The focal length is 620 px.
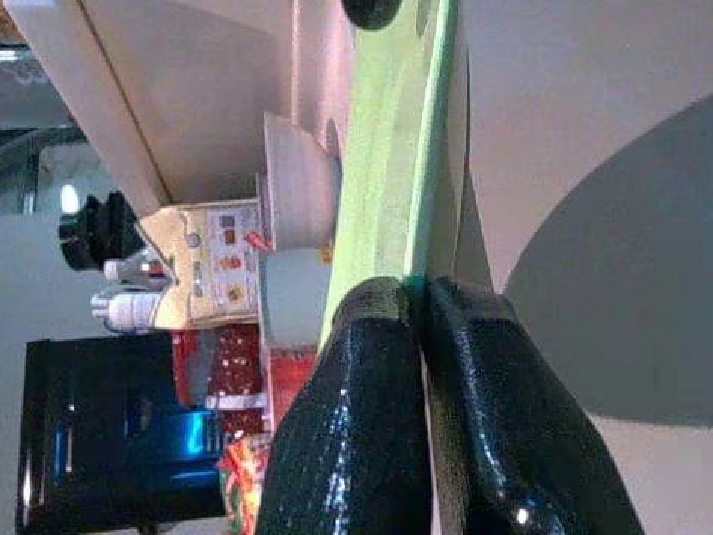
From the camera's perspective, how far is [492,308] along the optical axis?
0.083m

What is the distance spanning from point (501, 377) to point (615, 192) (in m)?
0.424

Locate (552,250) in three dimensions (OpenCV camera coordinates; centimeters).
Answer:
(13.8, -1.2, 42.7)

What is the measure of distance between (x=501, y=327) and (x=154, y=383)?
3.095 feet

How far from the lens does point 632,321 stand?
419 millimetres

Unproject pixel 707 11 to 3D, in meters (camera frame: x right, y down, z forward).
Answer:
(0.308, -0.225, 0.517)

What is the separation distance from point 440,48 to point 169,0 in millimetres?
460

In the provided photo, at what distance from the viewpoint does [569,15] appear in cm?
49.5

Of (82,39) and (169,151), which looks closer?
(82,39)

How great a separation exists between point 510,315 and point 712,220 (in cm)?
44.7

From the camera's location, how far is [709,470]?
39.5cm

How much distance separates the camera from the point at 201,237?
2.508 ft

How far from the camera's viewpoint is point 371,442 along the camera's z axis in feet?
0.209

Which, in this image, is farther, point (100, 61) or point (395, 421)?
point (100, 61)

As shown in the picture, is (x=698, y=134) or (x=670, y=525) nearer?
(x=670, y=525)

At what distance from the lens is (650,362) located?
41.2 cm

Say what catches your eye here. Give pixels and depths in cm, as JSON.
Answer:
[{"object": "box", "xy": [220, 246], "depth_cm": 76.7}]

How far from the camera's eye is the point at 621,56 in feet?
1.603
